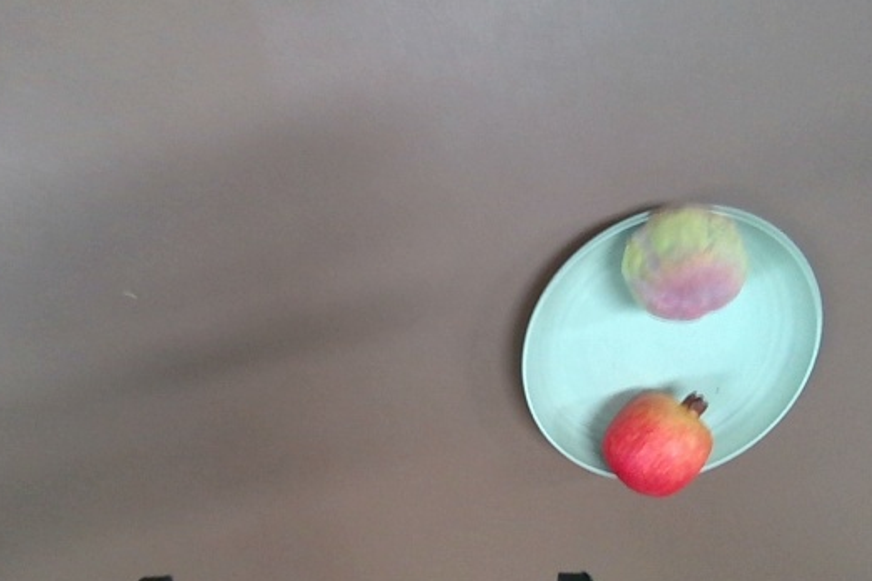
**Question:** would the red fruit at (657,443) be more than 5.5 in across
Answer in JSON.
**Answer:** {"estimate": false}

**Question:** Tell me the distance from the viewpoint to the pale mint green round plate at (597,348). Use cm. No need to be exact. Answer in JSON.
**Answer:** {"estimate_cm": 50}

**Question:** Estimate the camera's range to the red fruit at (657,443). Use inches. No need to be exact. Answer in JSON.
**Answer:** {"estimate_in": 19}

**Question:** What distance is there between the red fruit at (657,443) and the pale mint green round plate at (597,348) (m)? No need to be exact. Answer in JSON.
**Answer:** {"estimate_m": 0.08}

